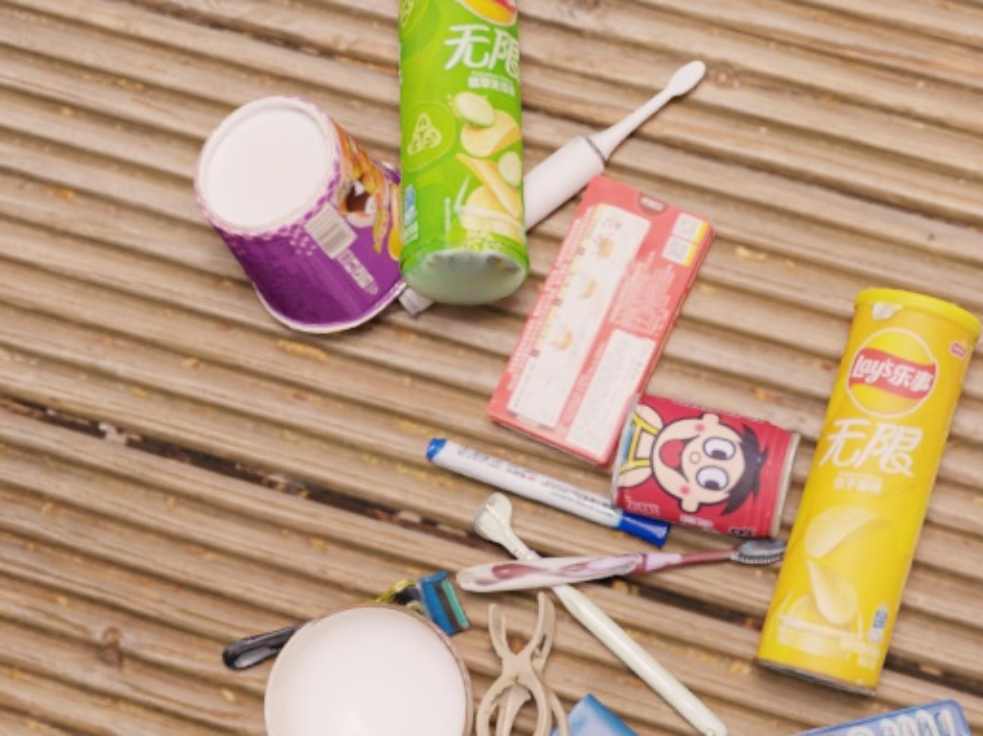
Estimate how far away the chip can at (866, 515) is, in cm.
95.6
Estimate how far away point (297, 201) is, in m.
0.92
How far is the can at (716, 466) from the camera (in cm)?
96.6
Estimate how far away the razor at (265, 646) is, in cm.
99.9
